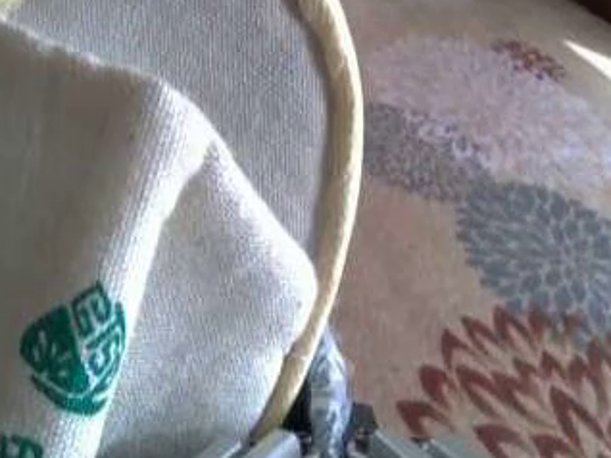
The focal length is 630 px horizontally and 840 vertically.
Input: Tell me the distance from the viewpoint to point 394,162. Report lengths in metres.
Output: 1.103 m
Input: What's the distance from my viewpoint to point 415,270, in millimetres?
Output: 901 mm
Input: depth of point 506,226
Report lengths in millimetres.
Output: 1025 mm
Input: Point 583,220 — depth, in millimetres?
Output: 1088 mm
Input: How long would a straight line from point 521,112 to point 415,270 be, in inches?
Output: 23.9 in
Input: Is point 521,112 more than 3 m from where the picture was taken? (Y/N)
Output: N
